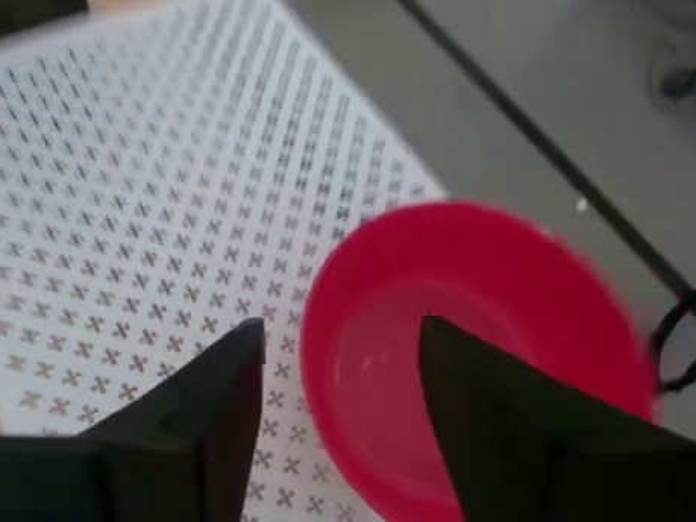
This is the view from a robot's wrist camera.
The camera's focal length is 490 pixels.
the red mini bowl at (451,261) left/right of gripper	right
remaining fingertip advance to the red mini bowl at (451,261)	4 in
